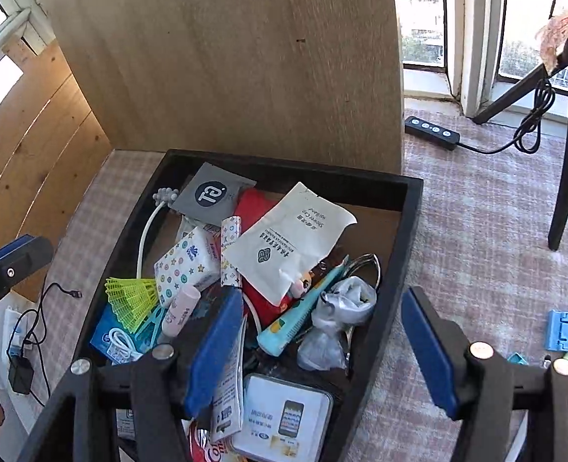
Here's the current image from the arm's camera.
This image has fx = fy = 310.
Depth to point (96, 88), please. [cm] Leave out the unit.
41.3

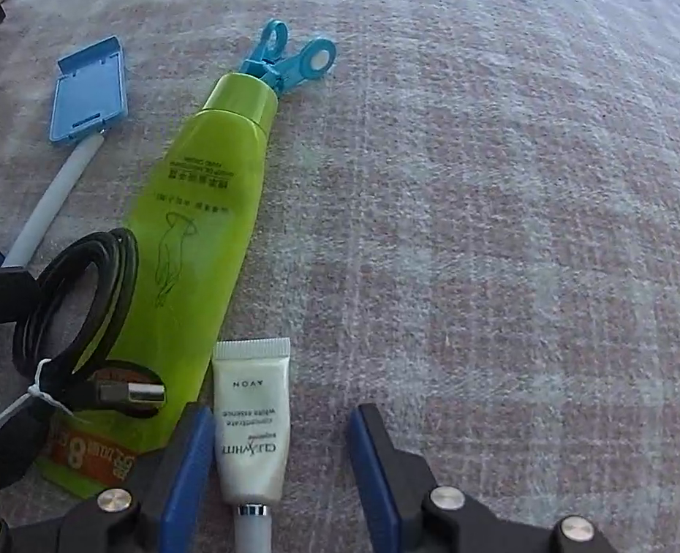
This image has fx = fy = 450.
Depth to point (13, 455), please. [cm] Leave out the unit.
9.7

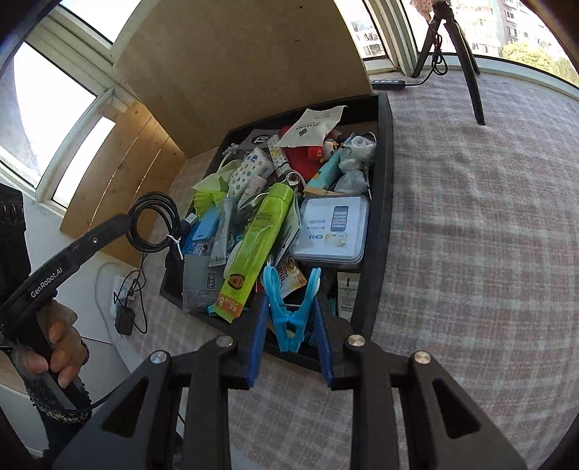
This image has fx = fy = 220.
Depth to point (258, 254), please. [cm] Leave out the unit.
21.4

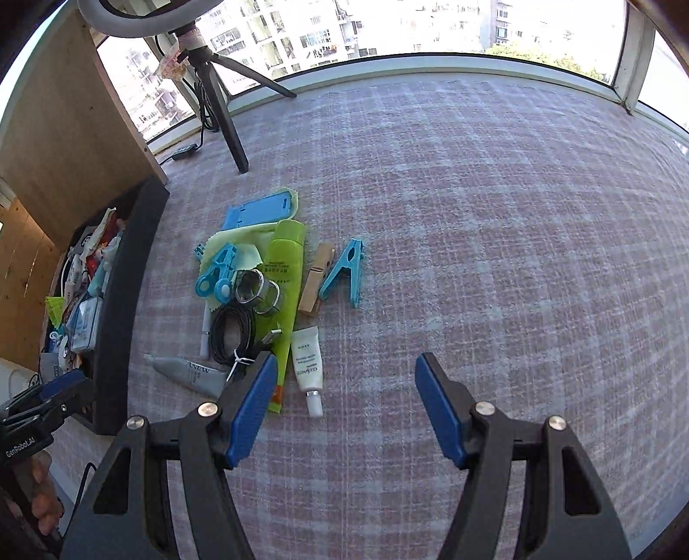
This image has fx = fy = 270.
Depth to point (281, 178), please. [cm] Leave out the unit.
28.0

